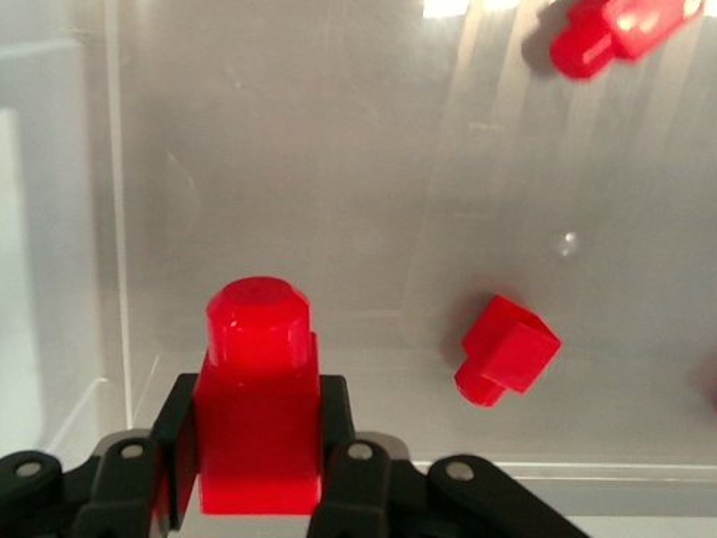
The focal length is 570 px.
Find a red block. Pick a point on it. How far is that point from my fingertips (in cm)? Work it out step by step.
Where the fingertips would meet: at (259, 430), depth ≈ 16.4 cm
Red block: at (256, 399), depth ≈ 13.4 cm
Forward = object depth - fingertip depth = 13.4 - 16.4 = -3.0 cm
Right of the fingertips ≈ 0.1 cm
Down from the fingertips ≈ -1.9 cm
Total distance = √(forward² + right² + down²) = √((-3.0)² + 0.1² + (-1.9)²) = 3.6 cm
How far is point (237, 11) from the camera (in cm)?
26.8
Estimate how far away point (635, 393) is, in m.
0.344
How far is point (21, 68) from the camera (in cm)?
27.6
